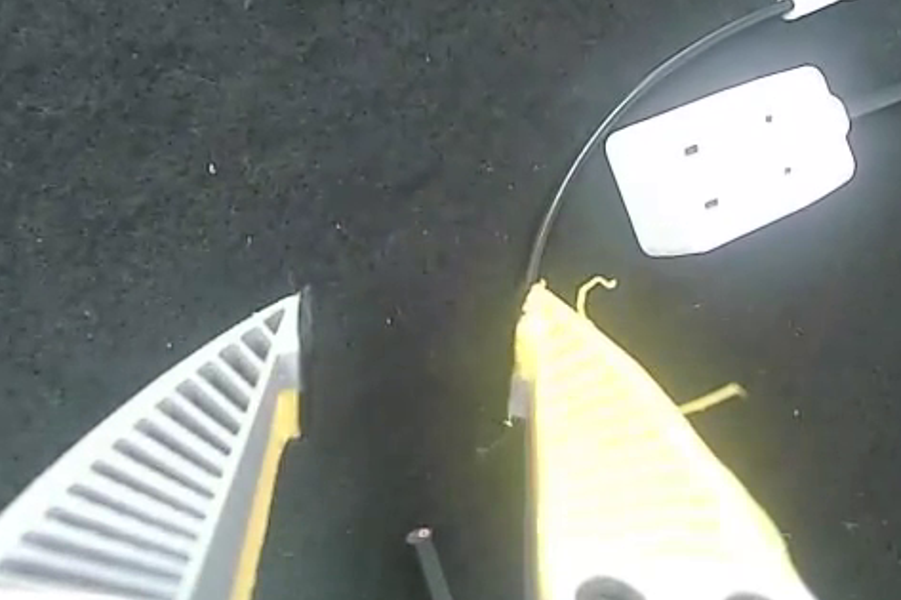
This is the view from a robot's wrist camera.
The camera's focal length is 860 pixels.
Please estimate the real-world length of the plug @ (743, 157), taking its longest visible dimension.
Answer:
0.052 metres.
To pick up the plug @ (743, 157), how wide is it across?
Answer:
0.029 metres.
